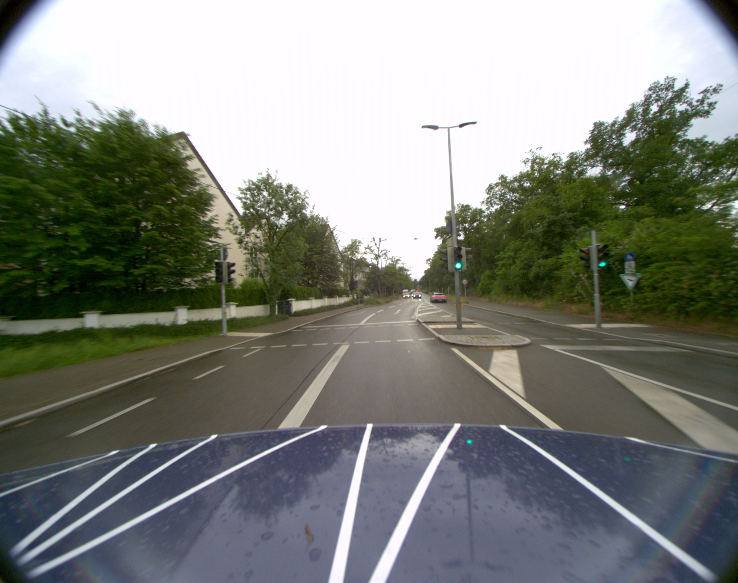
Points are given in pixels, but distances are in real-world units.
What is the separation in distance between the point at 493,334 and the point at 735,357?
534 centimetres

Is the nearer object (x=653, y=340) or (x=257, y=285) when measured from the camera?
(x=653, y=340)

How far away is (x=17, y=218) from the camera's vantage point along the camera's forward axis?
9480 mm

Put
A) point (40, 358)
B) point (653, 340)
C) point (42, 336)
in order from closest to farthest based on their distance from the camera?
1. point (40, 358)
2. point (653, 340)
3. point (42, 336)

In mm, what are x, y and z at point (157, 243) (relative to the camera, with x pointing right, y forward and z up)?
(-8299, 10105, 1981)

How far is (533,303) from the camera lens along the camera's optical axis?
71.9ft

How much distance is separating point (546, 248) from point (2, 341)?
31.0m

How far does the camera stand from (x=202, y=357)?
309 inches

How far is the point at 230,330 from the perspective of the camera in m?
13.0

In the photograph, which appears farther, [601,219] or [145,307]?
[601,219]

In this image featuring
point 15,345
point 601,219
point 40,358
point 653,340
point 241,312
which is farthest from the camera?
point 601,219

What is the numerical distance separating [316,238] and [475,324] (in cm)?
2086

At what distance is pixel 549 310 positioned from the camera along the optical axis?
18798 millimetres

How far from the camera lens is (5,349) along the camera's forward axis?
850cm

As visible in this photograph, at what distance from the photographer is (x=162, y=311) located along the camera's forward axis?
11.4 metres

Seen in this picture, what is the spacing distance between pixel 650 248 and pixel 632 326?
3.51m

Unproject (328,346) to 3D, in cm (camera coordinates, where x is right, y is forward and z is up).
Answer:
(-142, 878, -177)

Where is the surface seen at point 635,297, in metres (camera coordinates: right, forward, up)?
(12.16, 11.90, -0.12)

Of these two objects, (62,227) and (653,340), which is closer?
(653,340)

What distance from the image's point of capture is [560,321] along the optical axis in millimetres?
12728

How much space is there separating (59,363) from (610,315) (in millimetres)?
21064

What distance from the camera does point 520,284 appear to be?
27541mm

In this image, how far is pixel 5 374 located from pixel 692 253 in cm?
2017
